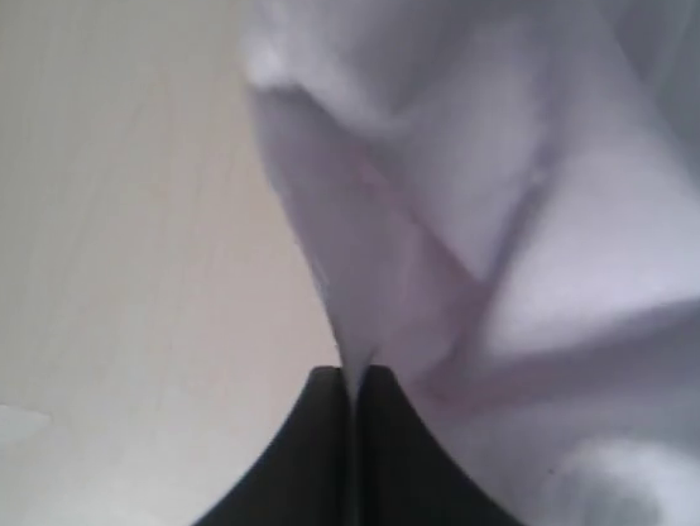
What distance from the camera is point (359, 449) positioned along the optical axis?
10.0 centimetres

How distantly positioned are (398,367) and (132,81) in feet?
0.422

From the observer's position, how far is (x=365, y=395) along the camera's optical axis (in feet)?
0.339

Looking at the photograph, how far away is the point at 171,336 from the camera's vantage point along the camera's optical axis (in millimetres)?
225

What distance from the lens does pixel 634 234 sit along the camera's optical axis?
200mm

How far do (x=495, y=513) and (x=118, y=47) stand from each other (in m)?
0.175

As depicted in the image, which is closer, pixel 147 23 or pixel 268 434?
pixel 147 23

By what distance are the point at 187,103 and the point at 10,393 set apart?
125 mm

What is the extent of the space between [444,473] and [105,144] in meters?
0.163

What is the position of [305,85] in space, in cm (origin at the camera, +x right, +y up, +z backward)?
(-1.4, 5.6, -19.5)

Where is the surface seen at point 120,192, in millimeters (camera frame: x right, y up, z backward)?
(-76, 23, -206)

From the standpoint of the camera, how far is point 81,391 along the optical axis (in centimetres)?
22.9

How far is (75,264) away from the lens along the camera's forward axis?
0.701ft

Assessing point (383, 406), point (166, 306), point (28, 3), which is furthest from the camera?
point (166, 306)

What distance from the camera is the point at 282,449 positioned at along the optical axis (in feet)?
0.285

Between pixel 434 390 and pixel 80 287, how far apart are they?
0.128 m

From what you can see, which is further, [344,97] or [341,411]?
[344,97]

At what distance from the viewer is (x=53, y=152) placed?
0.201 metres

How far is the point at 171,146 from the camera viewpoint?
7.95 inches

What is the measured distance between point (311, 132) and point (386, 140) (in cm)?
2.4

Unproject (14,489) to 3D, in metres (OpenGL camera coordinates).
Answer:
(-0.127, -0.086, -0.241)

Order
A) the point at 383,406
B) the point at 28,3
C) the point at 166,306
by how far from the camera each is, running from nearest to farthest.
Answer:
the point at 383,406, the point at 28,3, the point at 166,306

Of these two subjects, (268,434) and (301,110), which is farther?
(268,434)
